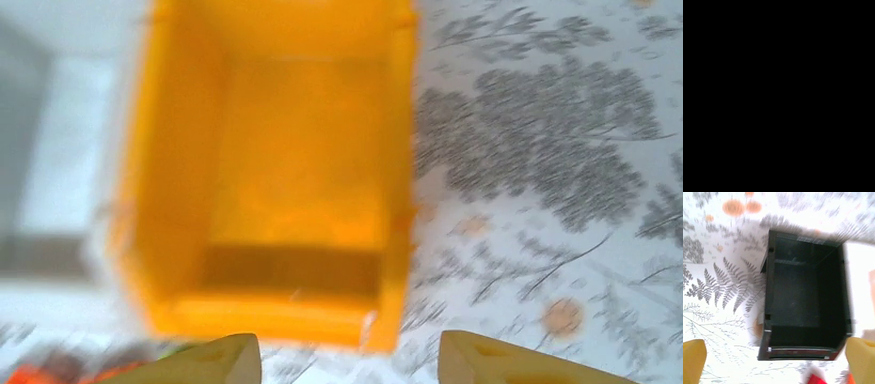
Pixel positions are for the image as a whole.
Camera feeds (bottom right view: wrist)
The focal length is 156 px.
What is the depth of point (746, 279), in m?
0.27
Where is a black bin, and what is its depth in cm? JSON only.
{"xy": [803, 292], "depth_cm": 28.5}
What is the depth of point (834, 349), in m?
0.22
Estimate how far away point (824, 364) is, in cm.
26.2
